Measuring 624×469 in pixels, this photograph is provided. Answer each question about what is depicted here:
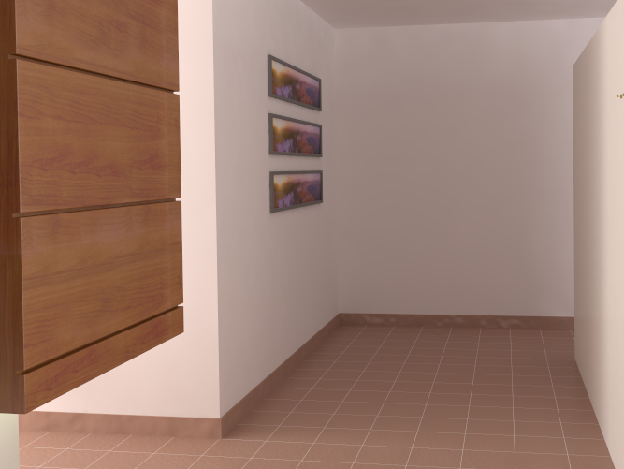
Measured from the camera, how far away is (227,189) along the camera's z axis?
4.26 m

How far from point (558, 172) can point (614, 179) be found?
3.18 metres

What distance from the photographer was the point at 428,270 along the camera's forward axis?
6.88 meters

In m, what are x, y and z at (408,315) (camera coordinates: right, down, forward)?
(0.81, 0.68, 6.94)

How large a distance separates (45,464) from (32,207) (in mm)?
2378

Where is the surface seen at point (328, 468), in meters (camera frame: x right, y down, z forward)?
(0.08, 1.03, 3.72)

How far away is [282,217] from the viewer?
528 cm

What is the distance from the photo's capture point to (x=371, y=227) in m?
6.97

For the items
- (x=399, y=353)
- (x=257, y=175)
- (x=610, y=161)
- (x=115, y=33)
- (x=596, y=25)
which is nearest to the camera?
(x=115, y=33)

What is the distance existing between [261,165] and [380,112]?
7.52 feet

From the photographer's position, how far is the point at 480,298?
681cm

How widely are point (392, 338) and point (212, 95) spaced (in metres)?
3.04

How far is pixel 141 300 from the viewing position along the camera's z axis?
241cm

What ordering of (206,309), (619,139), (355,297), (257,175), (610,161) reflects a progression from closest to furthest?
(619,139)
(610,161)
(206,309)
(257,175)
(355,297)

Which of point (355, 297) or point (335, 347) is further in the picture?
point (355, 297)

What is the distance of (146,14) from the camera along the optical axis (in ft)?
7.93

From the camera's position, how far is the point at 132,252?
7.71ft

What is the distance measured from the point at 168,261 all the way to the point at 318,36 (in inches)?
159

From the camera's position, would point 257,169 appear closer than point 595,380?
No

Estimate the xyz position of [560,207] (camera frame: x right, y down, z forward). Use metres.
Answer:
(2.01, -0.22, 6.60)

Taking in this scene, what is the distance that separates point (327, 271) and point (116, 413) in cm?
266

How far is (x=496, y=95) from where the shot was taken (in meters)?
6.64

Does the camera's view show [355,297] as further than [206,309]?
Yes
